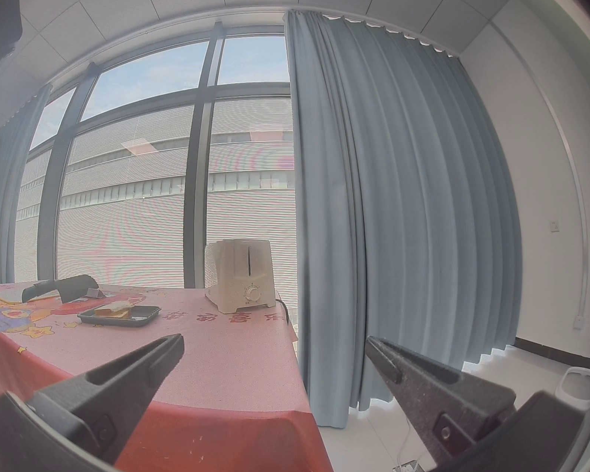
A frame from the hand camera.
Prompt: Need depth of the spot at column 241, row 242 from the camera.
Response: roughly 42.1 centimetres

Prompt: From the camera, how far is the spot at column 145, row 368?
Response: roughly 5.5 centimetres

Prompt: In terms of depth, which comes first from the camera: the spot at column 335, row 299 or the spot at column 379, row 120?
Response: the spot at column 335, row 299

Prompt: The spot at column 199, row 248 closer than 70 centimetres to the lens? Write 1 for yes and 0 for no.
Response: 0

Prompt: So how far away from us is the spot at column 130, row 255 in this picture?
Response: roughly 95.7 centimetres

